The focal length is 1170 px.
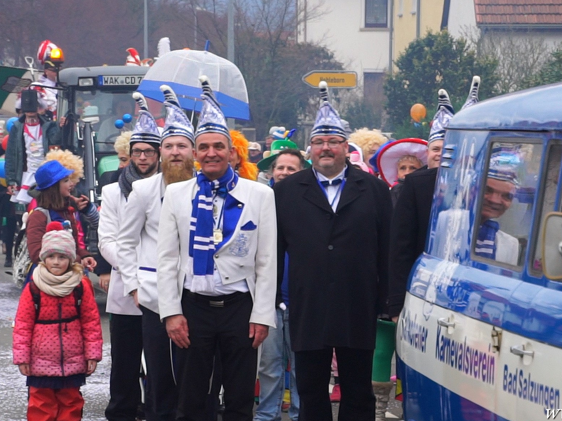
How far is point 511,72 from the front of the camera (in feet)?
87.0

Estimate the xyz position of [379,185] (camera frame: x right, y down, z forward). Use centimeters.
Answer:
(55, -14, 652)

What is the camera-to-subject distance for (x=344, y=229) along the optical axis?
629cm

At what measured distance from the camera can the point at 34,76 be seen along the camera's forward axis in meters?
17.8

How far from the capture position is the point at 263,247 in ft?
20.0

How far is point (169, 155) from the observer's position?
6911 mm

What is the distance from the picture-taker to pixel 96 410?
8.66m

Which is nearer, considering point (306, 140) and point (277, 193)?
point (277, 193)

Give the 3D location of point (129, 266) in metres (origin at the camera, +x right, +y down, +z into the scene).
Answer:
(-0.88, 0.33, 6.89)

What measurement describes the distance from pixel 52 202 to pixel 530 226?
14.9 ft

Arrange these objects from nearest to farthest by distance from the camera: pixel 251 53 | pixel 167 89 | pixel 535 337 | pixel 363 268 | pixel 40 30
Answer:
pixel 535 337 → pixel 363 268 → pixel 167 89 → pixel 251 53 → pixel 40 30

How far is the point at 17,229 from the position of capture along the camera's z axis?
18173 millimetres

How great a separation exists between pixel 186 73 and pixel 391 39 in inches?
1377

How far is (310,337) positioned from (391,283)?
52 cm

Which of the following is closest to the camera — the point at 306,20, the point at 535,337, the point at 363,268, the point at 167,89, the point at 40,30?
the point at 535,337

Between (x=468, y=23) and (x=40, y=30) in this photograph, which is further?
(x=40, y=30)

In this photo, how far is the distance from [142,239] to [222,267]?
3.57ft

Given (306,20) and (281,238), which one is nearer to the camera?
(281,238)

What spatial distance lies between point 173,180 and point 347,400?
164cm

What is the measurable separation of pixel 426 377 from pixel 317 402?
1.36m

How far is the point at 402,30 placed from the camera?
154 ft

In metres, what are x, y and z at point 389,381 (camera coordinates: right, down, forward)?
(0.72, 1.13, 7.70)

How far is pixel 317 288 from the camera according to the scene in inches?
245
